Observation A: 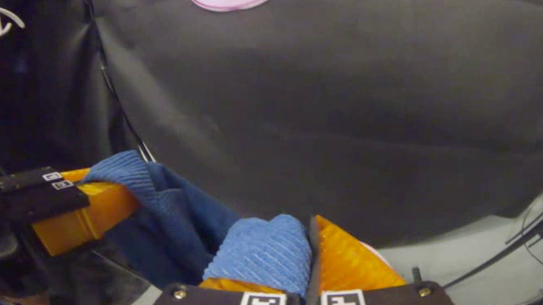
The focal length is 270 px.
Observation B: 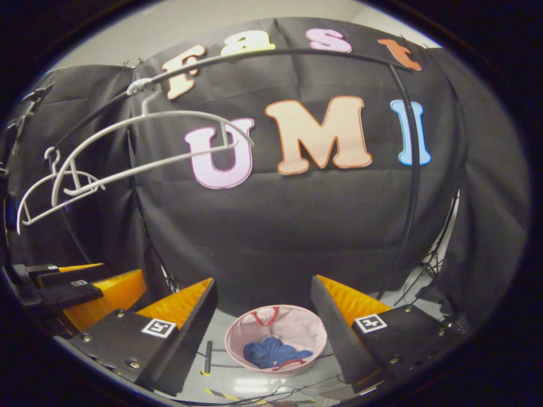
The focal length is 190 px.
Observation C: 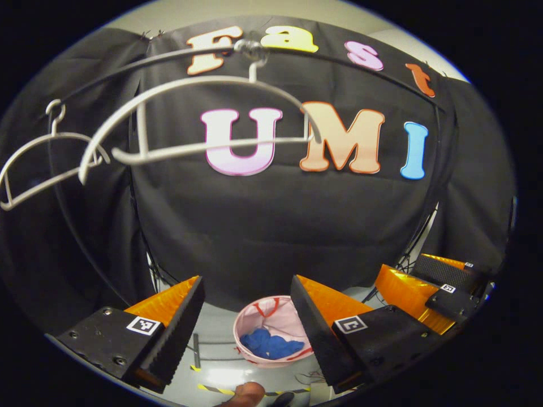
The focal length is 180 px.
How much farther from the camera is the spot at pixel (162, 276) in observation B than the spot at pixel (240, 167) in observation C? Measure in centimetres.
20.1 centimetres.
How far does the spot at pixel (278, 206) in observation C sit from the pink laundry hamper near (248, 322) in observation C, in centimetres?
57.9 centimetres.
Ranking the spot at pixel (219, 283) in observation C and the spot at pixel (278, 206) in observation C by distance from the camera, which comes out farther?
The spot at pixel (219, 283) in observation C.
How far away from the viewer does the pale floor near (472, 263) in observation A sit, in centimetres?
72.6 centimetres.
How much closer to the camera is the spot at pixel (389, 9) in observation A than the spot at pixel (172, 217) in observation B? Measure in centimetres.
42.0 centimetres.
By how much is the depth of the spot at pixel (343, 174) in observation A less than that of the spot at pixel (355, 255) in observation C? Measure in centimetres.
10.0 centimetres.
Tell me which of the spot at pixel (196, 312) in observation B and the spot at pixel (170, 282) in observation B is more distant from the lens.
The spot at pixel (170, 282) in observation B.
